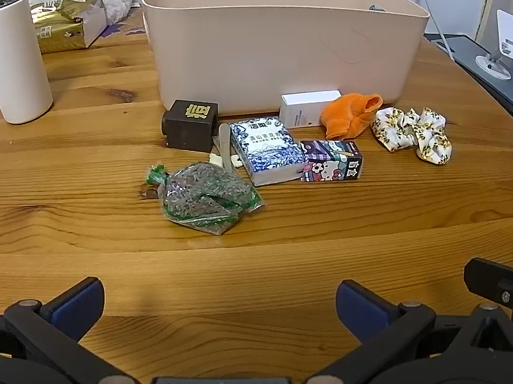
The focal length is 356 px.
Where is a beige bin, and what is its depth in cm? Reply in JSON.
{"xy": [283, 40], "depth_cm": 26.3}
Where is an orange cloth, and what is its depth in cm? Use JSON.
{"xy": [349, 116], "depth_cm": 29.1}
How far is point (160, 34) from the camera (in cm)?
25.7
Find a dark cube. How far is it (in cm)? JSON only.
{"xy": [190, 125], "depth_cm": 28.0}
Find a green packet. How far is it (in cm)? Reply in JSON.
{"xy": [204, 198], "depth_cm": 22.5}
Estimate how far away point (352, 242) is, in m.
0.232
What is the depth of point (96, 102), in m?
0.354
